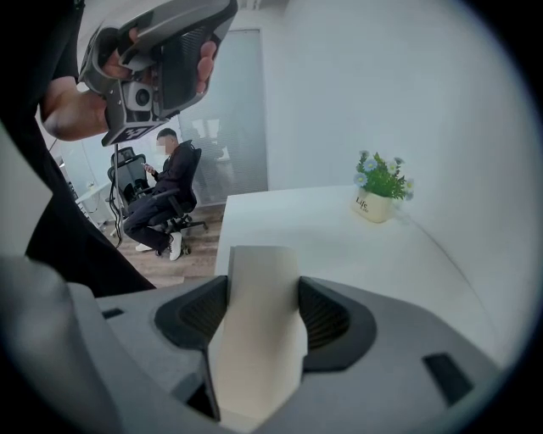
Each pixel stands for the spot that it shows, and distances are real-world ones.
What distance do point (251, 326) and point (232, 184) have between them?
191.2cm

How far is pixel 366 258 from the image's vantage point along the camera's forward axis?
23.4 centimetres

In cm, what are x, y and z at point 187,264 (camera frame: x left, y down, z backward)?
(86.8, 50.9, -116.6)

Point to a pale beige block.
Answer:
(257,339)

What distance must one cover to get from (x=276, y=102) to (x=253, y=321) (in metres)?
1.719

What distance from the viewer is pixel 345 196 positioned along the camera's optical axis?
41.9cm

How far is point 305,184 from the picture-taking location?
3.911 ft

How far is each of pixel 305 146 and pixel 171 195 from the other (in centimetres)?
123.4

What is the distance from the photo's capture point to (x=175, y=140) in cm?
100.2

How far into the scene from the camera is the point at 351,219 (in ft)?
1.082

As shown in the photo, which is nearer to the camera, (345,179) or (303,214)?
(303,214)

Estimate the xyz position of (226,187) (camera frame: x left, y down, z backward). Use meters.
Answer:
(0.663, -0.430, -1.830)

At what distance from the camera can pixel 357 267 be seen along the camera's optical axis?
22.3 cm

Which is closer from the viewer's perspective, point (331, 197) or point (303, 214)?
point (303, 214)

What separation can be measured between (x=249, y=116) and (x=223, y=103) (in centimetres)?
34.0

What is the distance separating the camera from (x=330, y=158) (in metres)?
0.776

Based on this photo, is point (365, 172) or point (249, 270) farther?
point (365, 172)

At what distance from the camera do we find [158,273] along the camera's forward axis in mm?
1055
